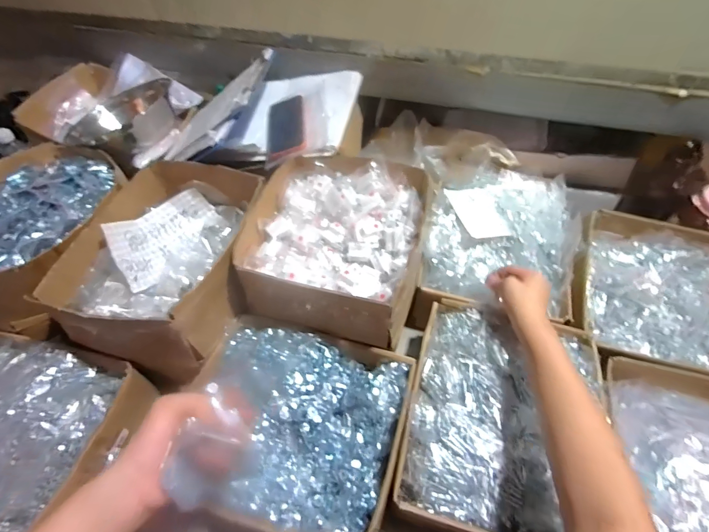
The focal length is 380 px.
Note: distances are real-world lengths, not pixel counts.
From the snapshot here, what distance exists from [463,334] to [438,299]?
74 millimetres

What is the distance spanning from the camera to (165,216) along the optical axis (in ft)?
2.391

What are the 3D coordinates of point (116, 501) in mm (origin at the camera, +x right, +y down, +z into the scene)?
(-201, 199, 317)

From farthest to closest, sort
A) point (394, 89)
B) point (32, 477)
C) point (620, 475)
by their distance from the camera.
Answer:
point (394, 89) > point (32, 477) > point (620, 475)

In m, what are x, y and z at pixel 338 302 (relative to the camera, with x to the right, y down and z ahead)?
(-0.025, 0.057, 0.589)

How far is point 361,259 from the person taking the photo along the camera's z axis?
651 mm

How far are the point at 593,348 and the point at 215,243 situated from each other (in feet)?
2.175

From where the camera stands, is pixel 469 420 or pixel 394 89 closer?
pixel 469 420

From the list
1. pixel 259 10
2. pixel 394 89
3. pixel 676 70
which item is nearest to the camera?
pixel 676 70

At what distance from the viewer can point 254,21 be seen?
2.719 ft

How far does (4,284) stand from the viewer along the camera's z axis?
58.8cm

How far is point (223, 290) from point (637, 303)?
29.62 inches

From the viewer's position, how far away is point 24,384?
56.6cm

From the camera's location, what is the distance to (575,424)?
40.1 cm

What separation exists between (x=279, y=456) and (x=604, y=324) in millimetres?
620

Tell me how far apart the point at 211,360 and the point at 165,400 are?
25.1 cm

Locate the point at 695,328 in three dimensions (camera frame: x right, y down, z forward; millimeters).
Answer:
(618, 113, 681)

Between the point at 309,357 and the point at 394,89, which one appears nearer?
the point at 309,357

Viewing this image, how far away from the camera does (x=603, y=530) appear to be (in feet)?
1.104

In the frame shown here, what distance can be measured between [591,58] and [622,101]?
0.128 m

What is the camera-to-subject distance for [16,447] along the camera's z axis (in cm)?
51.7

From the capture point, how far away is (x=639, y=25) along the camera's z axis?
0.647 metres

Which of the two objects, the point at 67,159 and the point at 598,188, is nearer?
the point at 67,159
